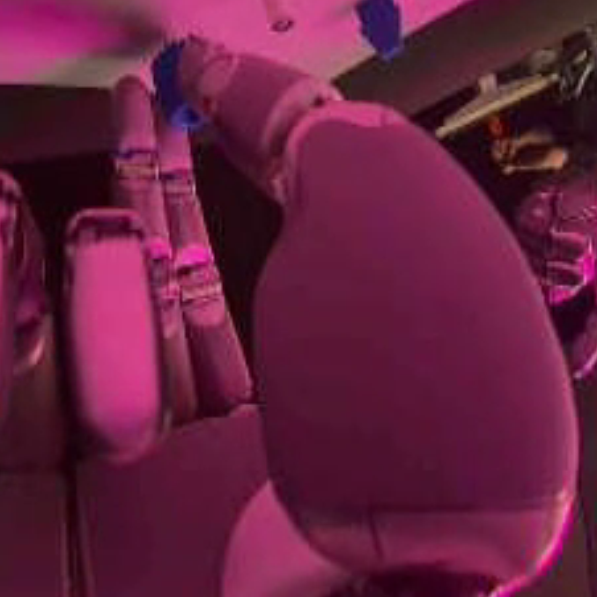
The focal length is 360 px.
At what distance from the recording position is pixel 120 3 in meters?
0.083

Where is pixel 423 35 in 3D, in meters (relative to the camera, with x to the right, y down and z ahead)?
(0.095, -0.146, 0.219)

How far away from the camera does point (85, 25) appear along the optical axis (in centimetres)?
8.4

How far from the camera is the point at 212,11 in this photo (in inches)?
4.27

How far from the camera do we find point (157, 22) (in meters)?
0.101

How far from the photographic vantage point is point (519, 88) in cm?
121.2

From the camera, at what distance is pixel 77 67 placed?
103 mm

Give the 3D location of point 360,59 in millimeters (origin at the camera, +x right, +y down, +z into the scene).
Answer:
(46, -131, 223)

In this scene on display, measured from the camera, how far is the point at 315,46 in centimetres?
17.3

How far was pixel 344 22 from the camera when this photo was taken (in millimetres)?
159

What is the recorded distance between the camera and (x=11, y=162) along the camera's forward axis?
0.530 ft
